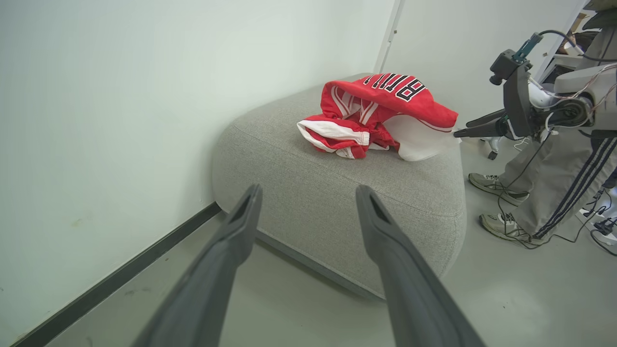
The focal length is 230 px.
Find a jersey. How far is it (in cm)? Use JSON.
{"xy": [400, 97], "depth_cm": 39.4}
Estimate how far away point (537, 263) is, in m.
0.830
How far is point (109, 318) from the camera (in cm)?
44.6
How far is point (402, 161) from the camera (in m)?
0.483
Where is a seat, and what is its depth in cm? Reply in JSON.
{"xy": [337, 206], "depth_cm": 45.1}
